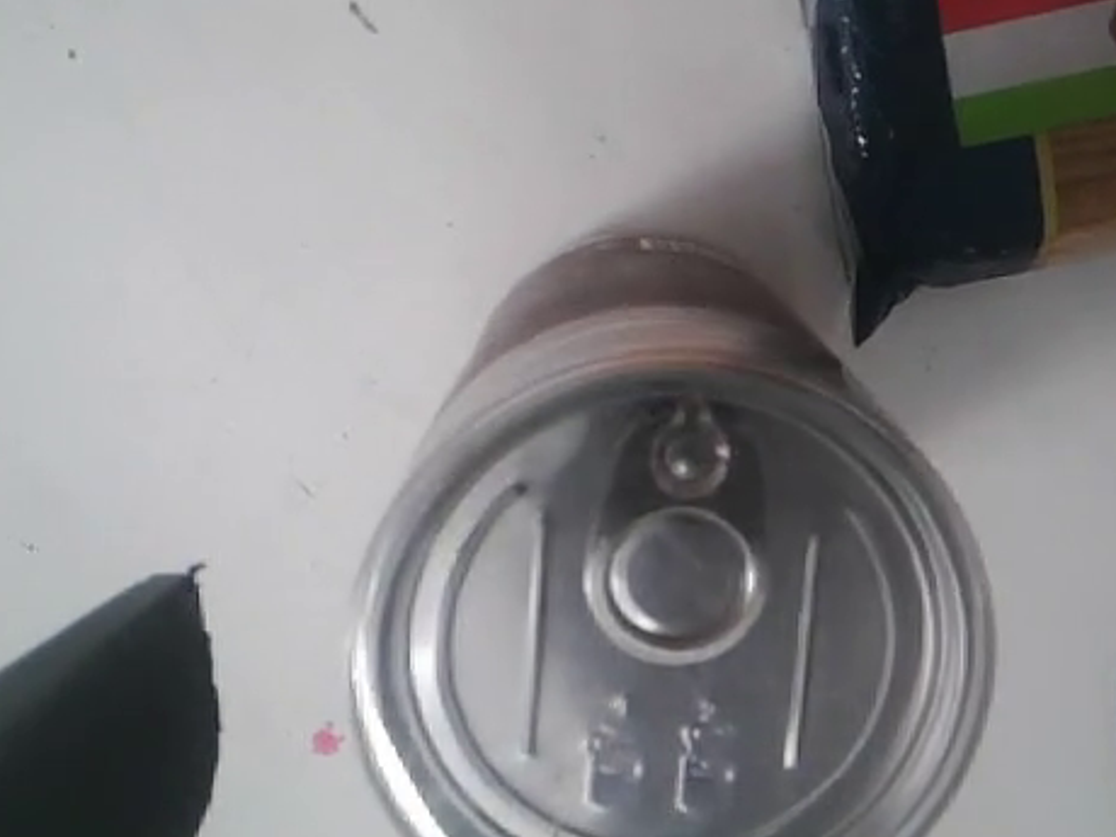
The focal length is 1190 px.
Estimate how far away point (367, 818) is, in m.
0.27
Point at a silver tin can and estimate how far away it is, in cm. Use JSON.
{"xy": [675, 641], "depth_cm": 14.0}
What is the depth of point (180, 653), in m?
0.11
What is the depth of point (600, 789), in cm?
14.3
